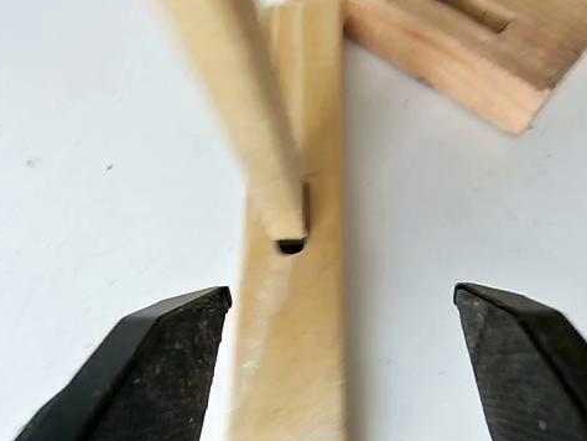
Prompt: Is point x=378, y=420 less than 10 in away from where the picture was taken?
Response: Yes

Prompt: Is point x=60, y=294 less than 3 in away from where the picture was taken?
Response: No

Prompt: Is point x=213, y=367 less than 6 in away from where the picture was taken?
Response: Yes

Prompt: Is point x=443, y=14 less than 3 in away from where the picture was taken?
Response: No

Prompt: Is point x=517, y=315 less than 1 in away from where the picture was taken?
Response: No

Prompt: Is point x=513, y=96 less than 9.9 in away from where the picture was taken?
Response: Yes

